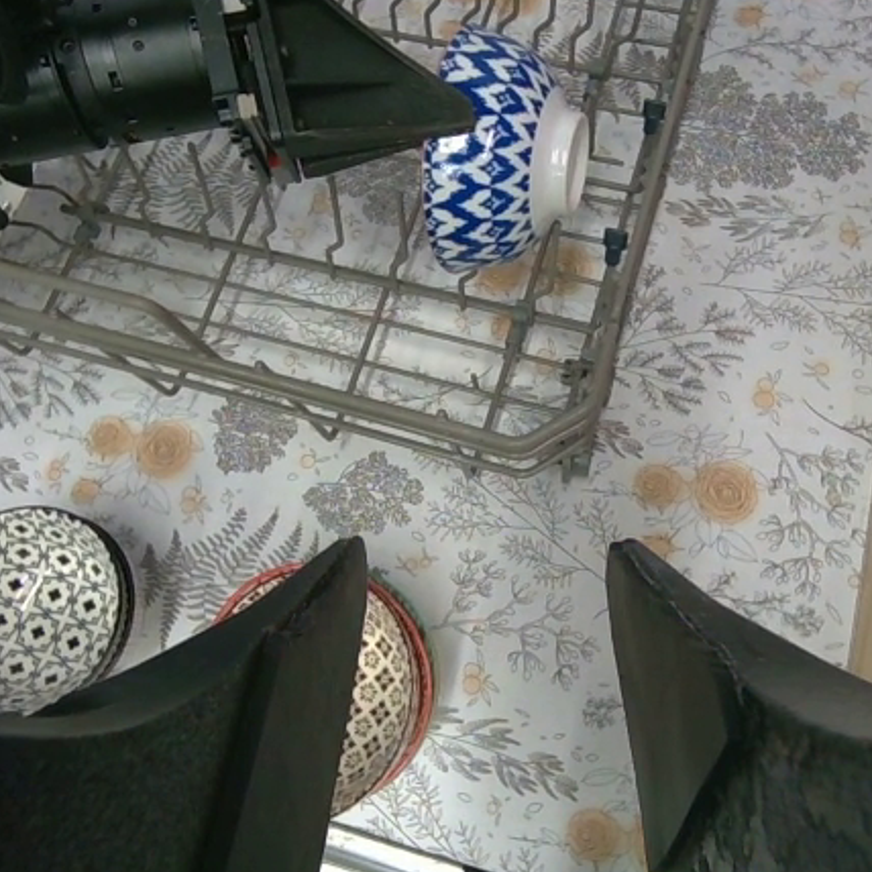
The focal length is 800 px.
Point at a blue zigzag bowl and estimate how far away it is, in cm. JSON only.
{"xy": [502, 182], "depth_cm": 35.2}
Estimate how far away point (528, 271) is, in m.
0.534
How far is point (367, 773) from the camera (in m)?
0.361
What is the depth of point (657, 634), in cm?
10.3
